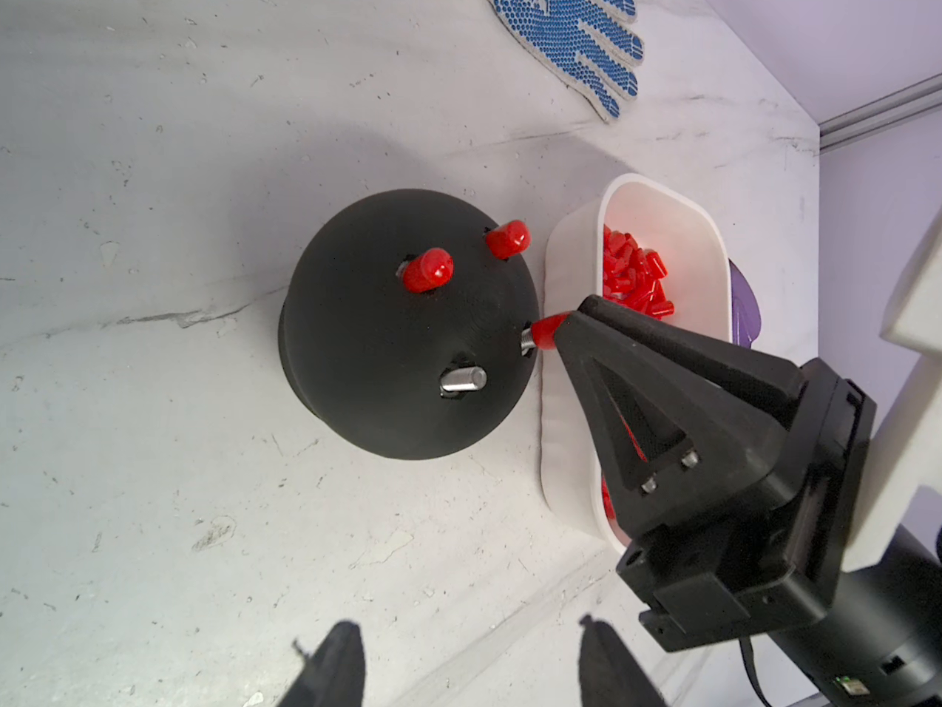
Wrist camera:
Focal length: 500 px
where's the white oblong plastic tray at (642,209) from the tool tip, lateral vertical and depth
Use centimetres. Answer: 12.7 to the right / 1.5 up / 33.8 forward
